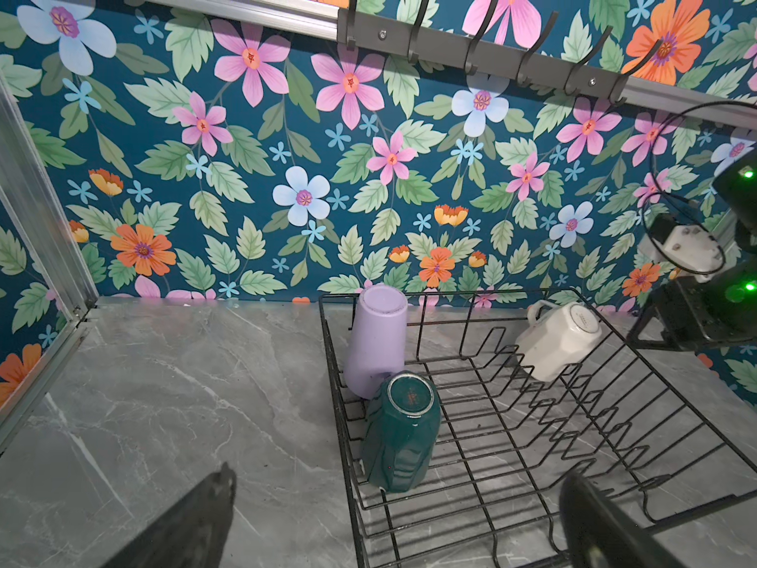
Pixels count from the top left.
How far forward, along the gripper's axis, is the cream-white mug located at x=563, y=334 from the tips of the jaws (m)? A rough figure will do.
0.33 meters
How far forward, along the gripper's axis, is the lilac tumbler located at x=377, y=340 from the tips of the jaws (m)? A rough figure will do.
0.27 meters
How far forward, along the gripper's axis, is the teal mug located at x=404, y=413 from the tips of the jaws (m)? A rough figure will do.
0.18 meters
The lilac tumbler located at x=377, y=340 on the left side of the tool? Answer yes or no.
Yes
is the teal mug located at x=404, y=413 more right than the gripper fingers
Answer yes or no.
Yes
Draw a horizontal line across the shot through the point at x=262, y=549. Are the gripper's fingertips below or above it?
Above
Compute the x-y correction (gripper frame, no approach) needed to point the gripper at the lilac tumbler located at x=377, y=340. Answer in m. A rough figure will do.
Left 0.02 meters, then down 0.13 meters
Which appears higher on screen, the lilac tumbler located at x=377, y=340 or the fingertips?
The lilac tumbler located at x=377, y=340
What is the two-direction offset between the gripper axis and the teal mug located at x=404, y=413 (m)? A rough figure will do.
Right 0.01 meters, then down 0.14 meters
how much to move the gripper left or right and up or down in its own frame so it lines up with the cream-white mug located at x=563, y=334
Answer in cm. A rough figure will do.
Right 24 centimeters, then down 16 centimeters
